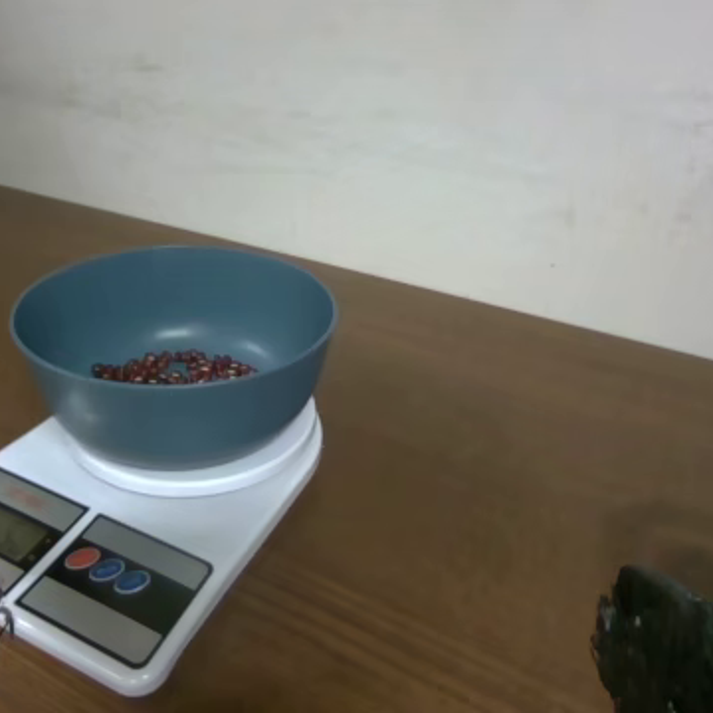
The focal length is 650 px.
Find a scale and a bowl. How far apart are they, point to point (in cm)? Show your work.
Scale: at (115, 545), depth ≈ 30.0 cm
Bowl: at (216, 300), depth ≈ 41.5 cm
Difference in the image plane ≈ 12.9 cm
Depth difference = 41.5 - 30.0 = 11.5 cm
Distance = √(difference in the image plane² + depth difference²) = √(12.9² + 11.5²) = 17.3 cm
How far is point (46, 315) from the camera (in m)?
0.355
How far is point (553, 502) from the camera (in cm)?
38.1
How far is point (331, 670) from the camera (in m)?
0.275
